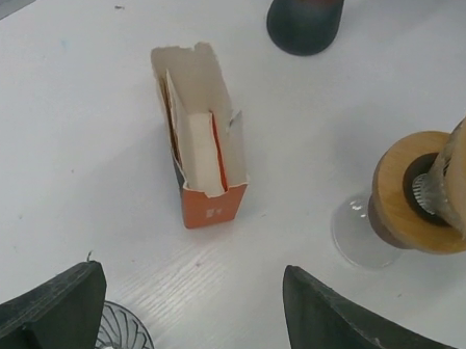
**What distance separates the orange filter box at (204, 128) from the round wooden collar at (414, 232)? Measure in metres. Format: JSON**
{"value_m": 0.257}

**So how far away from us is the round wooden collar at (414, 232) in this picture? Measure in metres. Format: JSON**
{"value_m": 0.306}

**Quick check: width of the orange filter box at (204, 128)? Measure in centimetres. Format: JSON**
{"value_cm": 6.7}

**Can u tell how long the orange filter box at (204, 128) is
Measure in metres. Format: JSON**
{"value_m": 0.167}

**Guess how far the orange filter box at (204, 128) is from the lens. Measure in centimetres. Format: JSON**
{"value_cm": 47.1}

